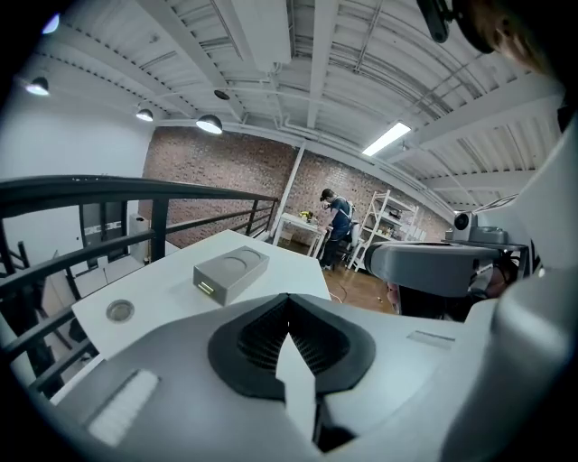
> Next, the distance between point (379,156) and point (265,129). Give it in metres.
2.71
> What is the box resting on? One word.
Table
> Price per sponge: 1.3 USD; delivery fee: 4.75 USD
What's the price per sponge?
1.3 USD
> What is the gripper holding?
Nothing
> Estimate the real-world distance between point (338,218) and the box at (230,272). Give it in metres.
2.02
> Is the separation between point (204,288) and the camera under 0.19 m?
no
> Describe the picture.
A wide-angle view from a gripper shows a box on a white table beside a dark railing, with a person standing near a brick wall in the background.
